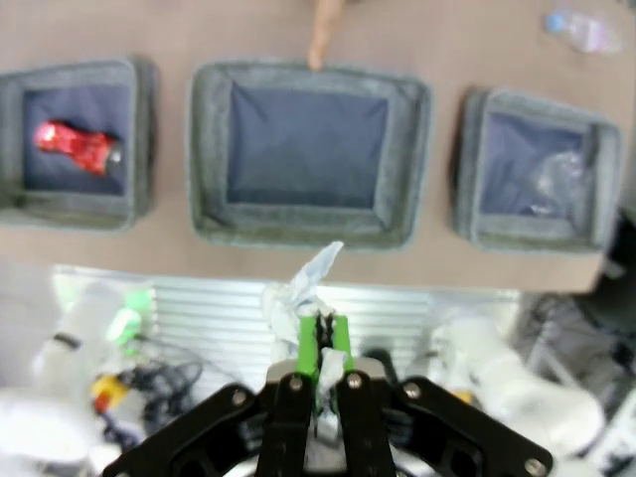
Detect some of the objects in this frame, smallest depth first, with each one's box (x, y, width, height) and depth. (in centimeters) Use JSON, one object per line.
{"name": "clear plastic bottle", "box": [545, 8, 76, 47], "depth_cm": 37.8}
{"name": "crushed red can", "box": [34, 121, 87, 55], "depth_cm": 40.6}
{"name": "gray fabric bin", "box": [0, 58, 157, 175], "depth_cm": 41.7}
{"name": "gray fabric bin", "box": [186, 61, 246, 188], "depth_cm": 47.3}
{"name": "gray fabric bin", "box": [454, 89, 169, 164], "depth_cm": 50.4}

